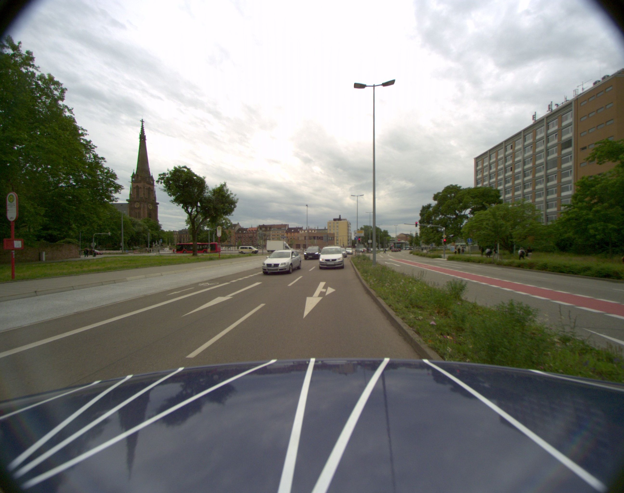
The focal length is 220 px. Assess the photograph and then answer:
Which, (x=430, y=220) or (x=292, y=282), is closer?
(x=292, y=282)

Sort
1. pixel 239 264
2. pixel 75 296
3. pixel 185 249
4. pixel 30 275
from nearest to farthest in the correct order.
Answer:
pixel 75 296 → pixel 30 275 → pixel 239 264 → pixel 185 249

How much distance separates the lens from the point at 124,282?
10298mm

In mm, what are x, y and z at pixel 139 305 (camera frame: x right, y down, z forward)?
(-5542, 1800, 7002)

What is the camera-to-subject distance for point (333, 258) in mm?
16200

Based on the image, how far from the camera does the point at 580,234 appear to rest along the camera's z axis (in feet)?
62.1

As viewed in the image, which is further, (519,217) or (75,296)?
(519,217)

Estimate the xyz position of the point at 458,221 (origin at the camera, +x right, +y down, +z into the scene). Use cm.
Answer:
(3938, -733, 5942)

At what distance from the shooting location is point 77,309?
6.59 metres

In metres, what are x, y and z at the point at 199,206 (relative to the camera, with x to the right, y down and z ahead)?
(-14.22, -5.37, 27.53)

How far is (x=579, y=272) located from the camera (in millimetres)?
13679

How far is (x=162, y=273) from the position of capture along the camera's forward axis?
42.4 feet

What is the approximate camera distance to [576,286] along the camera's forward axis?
34.3 ft

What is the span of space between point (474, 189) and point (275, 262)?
6661 centimetres

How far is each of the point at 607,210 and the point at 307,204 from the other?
4693 cm

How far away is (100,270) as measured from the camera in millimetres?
12833

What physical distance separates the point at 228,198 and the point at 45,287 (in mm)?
21675

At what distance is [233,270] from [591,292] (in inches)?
754

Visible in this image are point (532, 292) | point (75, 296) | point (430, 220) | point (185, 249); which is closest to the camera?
point (75, 296)

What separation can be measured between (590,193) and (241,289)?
97.2 feet

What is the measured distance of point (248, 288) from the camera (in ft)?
31.1

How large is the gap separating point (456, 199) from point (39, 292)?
72.8 meters

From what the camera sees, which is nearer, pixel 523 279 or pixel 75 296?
pixel 75 296
